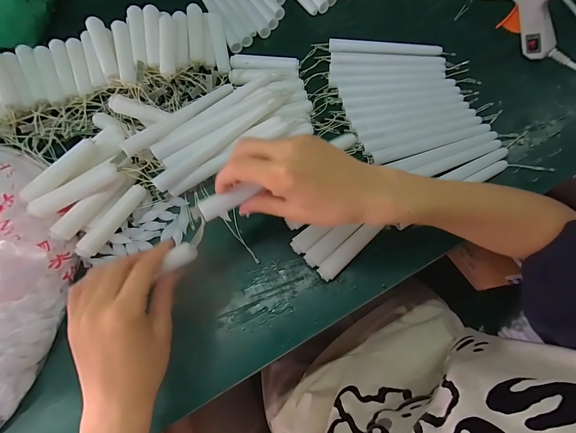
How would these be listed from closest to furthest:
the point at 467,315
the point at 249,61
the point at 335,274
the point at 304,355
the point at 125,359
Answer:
the point at 125,359 < the point at 335,274 < the point at 249,61 < the point at 304,355 < the point at 467,315

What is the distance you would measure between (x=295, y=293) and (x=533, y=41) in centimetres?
41.5

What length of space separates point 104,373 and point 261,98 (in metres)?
0.298

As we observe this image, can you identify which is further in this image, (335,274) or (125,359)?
(335,274)

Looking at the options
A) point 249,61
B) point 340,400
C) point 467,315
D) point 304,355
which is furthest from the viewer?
point 467,315

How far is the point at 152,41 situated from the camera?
0.399m

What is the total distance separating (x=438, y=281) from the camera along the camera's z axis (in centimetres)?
116.5

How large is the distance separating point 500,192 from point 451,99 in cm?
16.8

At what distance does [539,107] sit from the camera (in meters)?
0.352

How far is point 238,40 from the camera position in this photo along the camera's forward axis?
1.402 ft

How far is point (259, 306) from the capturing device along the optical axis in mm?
334

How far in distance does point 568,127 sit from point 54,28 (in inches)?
27.75

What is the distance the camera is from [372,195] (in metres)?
0.232

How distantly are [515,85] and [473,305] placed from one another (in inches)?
36.88

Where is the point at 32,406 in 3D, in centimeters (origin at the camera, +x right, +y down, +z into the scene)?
(-24.5, 18.4, 33.7)

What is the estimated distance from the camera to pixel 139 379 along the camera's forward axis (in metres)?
0.253

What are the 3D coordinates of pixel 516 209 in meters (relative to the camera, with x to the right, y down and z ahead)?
(0.201, -0.006, 0.260)

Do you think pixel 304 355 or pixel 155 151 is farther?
pixel 304 355

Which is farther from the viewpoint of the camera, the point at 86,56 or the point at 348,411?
the point at 86,56

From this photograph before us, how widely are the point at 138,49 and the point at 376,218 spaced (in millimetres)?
357

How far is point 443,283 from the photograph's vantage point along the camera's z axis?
115.5 cm

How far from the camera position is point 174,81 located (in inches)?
15.56

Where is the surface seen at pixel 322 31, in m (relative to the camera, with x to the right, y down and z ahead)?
(0.050, -0.261, 0.438)
